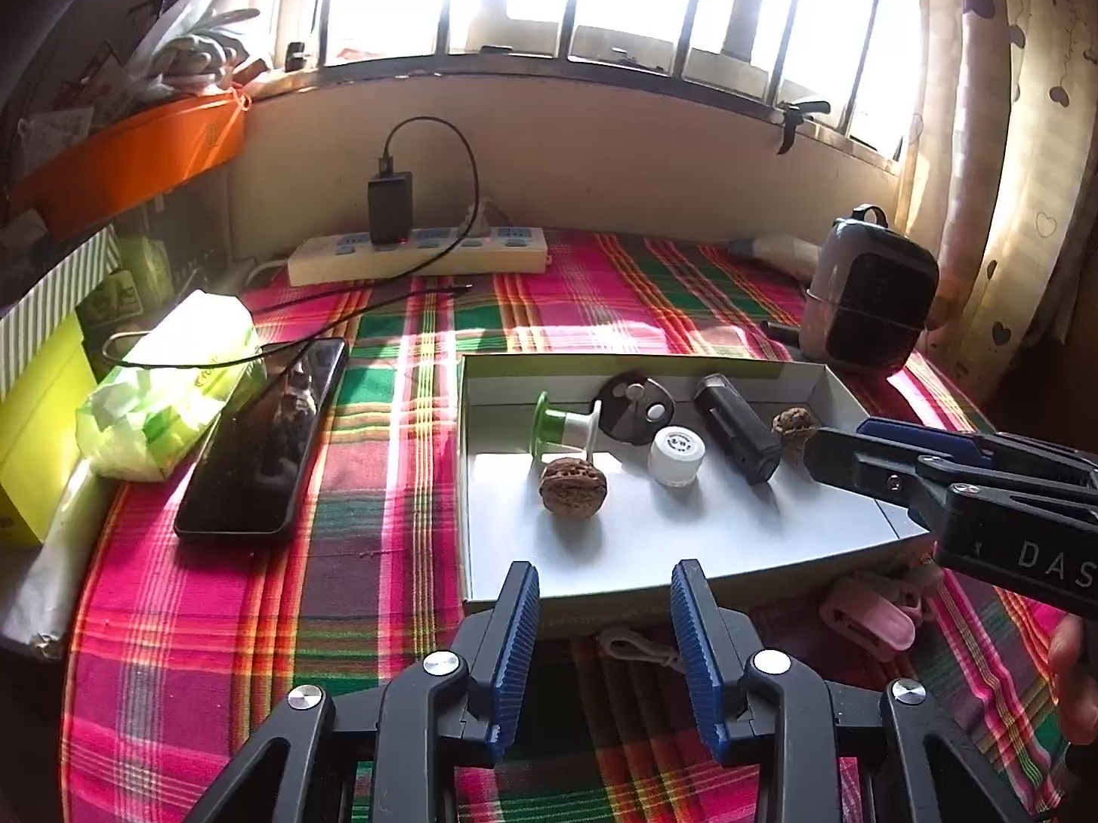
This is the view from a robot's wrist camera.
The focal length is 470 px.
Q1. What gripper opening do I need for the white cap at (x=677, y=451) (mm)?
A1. ~25 mm.

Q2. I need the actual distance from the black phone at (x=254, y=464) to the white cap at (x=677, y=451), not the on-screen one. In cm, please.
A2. ~22.0 cm.

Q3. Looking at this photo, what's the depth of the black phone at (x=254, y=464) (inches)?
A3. ~7.5 in.

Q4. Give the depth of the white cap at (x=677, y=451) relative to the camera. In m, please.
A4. ~0.228 m.

